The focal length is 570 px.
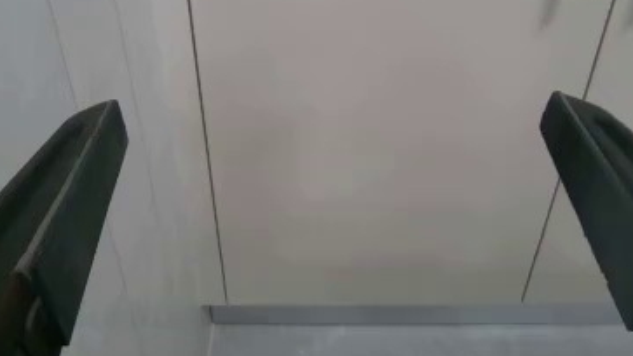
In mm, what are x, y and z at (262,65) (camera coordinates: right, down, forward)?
(-53, -111, 553)

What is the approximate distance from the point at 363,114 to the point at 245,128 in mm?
125

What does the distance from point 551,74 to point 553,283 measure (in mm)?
330

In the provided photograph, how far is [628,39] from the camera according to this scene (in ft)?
1.811

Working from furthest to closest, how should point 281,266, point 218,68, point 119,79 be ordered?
1. point 281,266
2. point 218,68
3. point 119,79

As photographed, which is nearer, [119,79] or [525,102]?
[119,79]

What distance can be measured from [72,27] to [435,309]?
682 mm

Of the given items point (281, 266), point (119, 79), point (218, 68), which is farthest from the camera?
point (281, 266)

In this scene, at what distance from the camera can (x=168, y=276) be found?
1.907 ft

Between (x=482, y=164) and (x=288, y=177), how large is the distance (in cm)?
21.7

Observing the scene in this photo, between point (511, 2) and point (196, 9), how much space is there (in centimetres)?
29.4

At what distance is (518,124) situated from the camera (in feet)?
2.002

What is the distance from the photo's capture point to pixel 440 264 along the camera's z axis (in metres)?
0.741

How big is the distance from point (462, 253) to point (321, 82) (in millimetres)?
308

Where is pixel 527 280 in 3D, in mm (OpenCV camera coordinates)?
(278, 133, 769)

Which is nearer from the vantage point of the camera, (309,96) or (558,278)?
(309,96)

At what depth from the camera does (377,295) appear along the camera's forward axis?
2.549 ft

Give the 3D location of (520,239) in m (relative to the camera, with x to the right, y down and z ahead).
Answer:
(0.252, 0.076, 0.719)

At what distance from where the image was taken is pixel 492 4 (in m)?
0.526

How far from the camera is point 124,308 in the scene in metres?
0.439

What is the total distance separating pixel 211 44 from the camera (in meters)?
0.537

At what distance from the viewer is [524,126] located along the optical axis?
24.09 inches

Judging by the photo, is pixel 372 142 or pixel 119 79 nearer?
pixel 119 79
